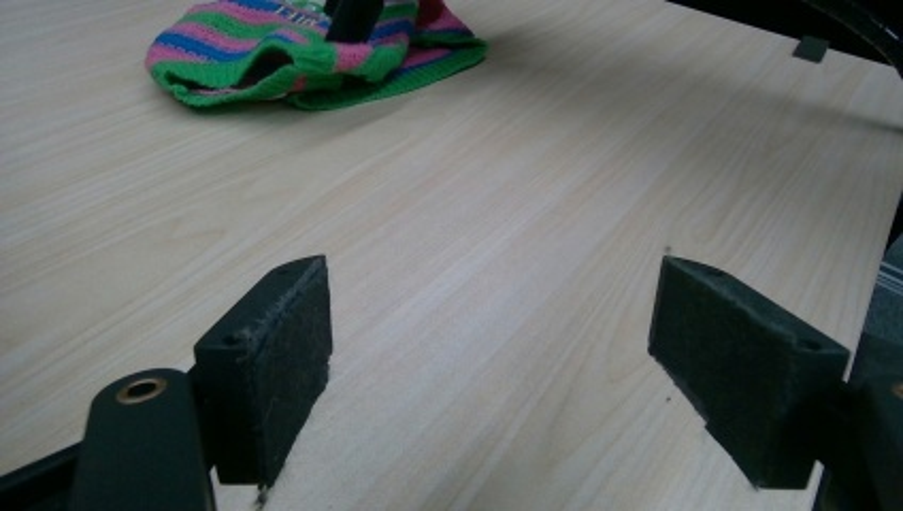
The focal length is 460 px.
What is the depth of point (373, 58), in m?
0.277
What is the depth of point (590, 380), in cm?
16.9
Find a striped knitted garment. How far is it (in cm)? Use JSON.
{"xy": [309, 69], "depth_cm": 26.0}
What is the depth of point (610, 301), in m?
0.194
